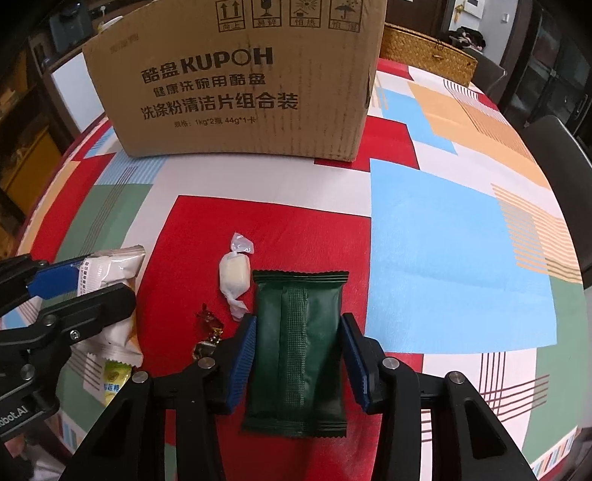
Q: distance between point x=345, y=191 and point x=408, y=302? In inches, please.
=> 3.6
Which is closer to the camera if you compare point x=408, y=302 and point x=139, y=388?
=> point x=139, y=388
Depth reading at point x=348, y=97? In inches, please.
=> 5.0
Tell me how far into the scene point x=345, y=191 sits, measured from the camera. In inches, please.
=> 6.6
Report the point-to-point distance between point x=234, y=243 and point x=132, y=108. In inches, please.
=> 6.1
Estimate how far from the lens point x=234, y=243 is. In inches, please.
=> 5.7
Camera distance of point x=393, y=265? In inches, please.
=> 5.5
